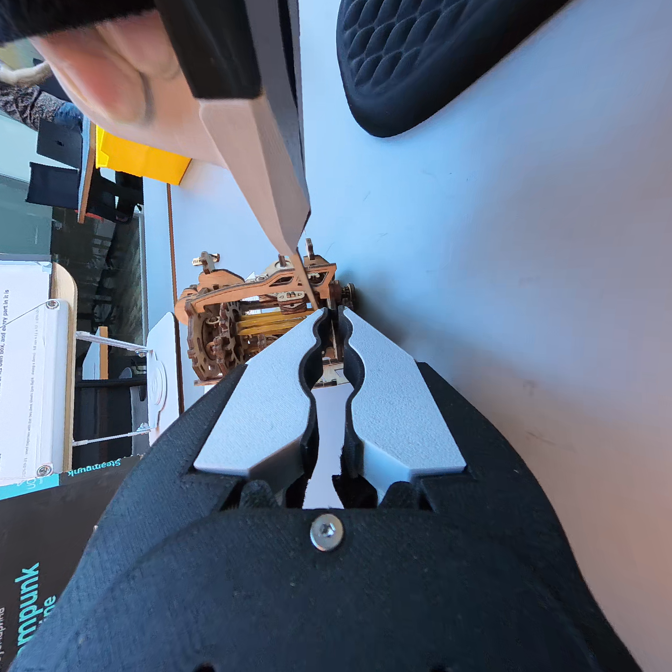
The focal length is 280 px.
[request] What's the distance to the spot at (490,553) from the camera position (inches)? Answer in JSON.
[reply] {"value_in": 1.9}
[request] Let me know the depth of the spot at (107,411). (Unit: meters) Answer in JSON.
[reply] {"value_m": 1.146}
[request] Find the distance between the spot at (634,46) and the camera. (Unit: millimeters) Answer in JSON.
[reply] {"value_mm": 103}
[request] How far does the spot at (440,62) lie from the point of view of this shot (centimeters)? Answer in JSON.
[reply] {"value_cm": 13.7}
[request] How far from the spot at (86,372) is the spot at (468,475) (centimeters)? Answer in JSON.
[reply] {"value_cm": 214.6}
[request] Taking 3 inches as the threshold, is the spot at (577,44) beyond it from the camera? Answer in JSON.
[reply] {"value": true}
